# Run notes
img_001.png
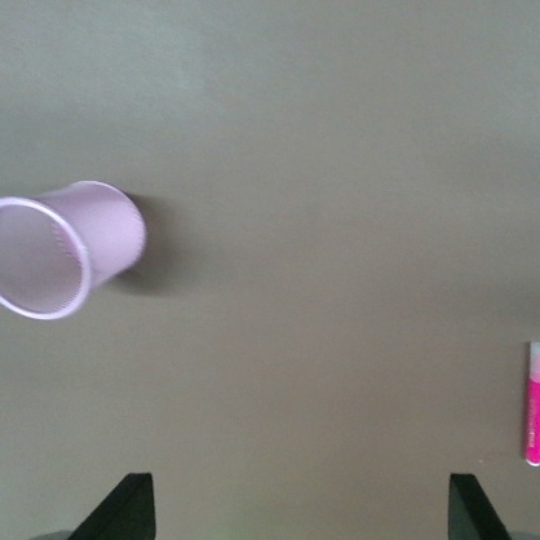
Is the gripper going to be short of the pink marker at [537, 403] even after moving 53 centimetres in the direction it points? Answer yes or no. no
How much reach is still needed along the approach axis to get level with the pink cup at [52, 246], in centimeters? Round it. 28 centimetres
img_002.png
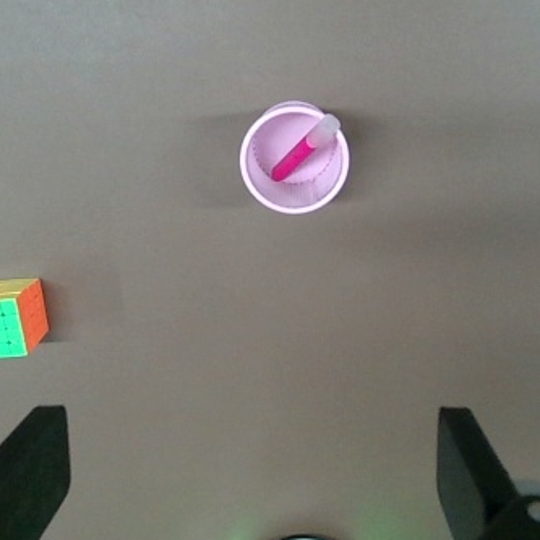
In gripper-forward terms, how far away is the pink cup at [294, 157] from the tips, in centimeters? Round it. 41 centimetres
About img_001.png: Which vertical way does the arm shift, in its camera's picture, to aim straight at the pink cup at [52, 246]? up
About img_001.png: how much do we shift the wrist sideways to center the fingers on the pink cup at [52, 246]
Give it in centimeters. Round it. 23 centimetres to the left
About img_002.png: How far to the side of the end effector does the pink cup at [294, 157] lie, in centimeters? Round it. 1 centimetre to the right
